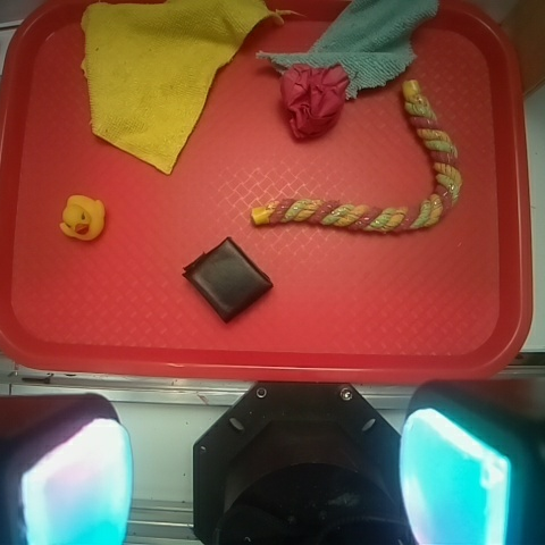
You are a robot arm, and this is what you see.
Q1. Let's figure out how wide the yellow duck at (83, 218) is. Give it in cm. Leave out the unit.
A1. 3.0

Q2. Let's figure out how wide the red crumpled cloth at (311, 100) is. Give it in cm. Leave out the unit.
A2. 4.5

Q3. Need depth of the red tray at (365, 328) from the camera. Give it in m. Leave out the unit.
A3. 0.279

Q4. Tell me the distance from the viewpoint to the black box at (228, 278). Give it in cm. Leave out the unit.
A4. 26.1

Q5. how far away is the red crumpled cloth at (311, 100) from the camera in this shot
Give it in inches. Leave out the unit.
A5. 10.2

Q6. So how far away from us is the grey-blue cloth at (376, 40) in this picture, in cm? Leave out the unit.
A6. 28.3

